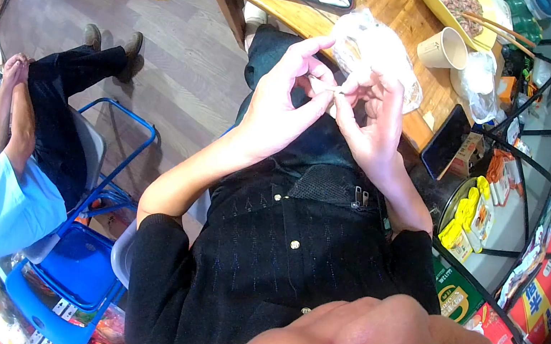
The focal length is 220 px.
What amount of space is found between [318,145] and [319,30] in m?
0.202

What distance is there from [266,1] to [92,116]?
3.871ft

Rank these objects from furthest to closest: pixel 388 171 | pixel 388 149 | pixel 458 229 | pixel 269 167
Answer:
pixel 458 229
pixel 269 167
pixel 388 171
pixel 388 149

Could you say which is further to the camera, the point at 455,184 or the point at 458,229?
the point at 455,184

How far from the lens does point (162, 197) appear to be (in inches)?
11.28

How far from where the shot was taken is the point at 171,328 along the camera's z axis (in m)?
0.160

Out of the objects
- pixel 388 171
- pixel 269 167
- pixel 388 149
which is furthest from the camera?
pixel 269 167

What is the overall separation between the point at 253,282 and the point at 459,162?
1086 millimetres

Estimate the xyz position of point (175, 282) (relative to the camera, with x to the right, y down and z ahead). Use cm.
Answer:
(-10.9, 12.6, 20.6)

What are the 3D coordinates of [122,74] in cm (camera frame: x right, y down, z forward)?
(-77.1, -49.7, 83.9)

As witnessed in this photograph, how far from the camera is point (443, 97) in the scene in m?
0.334

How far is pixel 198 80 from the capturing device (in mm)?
906

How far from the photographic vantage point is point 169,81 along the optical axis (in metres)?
0.895

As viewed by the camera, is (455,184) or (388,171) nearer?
(388,171)

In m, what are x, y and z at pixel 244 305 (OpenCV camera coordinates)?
(-0.029, 0.136, 0.193)

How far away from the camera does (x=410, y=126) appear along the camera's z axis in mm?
352

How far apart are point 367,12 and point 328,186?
309 mm

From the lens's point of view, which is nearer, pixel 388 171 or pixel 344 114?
pixel 344 114

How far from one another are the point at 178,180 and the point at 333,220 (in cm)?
21.9

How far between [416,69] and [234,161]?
1.221 ft

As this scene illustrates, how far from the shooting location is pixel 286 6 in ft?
0.944

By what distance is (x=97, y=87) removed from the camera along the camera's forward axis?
0.863 meters

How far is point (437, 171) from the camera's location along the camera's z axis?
0.372 m
